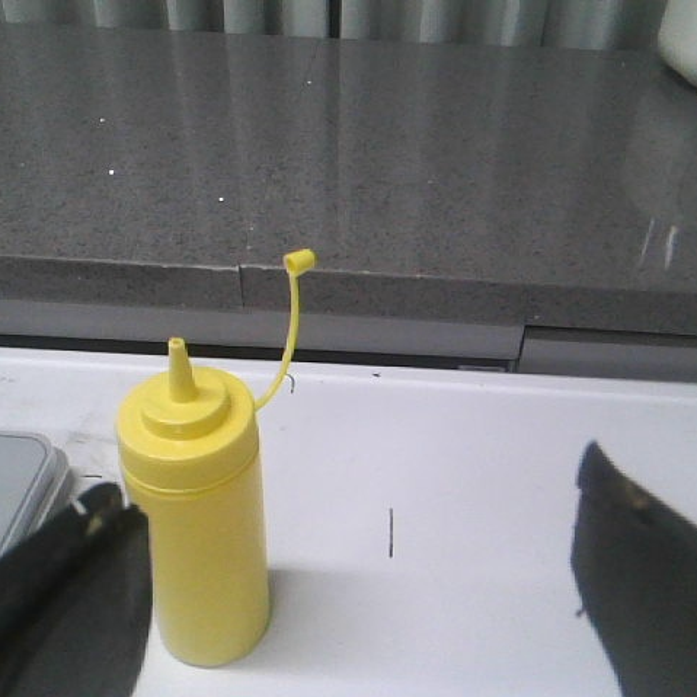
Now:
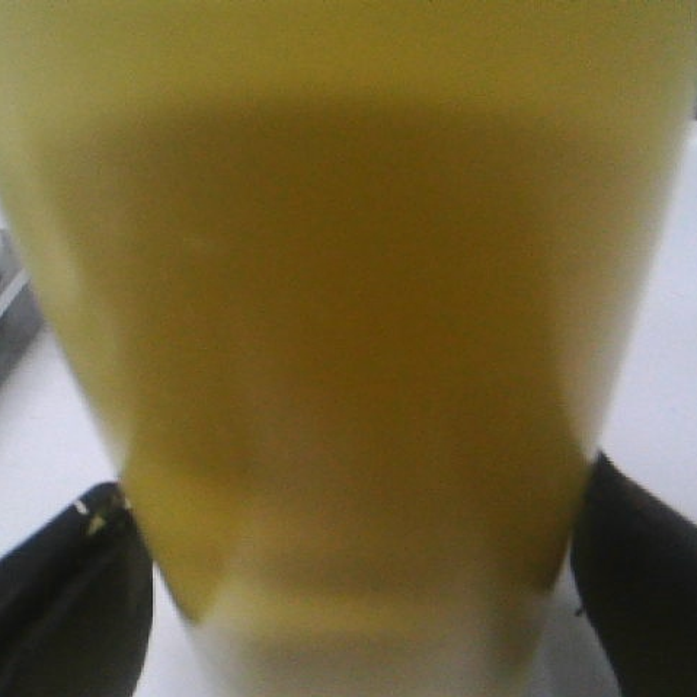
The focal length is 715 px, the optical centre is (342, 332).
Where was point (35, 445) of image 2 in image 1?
hidden
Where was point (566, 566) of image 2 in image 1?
[291, 590]
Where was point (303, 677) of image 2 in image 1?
[186, 620]
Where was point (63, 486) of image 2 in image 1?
hidden
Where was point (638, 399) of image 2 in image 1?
[334, 520]
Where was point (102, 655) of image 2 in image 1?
on the gripper
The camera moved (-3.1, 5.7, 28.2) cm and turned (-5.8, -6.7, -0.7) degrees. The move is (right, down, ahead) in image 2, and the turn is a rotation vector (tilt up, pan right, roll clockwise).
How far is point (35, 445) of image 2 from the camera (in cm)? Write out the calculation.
Match in image 1: hidden, so can't triangulate
Depth by eye ~ 19.2 cm
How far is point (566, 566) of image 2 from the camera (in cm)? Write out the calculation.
Match in image 1: (291, 590)
Lens distortion: small
Corrected for the turn = (291, 590) rotated by (5.8, 6.7, 0.7) degrees = (372, 510)
Disparity in x = 372 - 566 = -194 px
Pixels from centre = 372 - 342 = 30 px
Depth = (focal length * move right - pixels from centre * move ahead) / disparity = (715 * (-3.1) - 30 * 28.2) / (-194) = (-2216.5 - 846) / (-194) = -3062.5 / (-194) = 15.8 cm
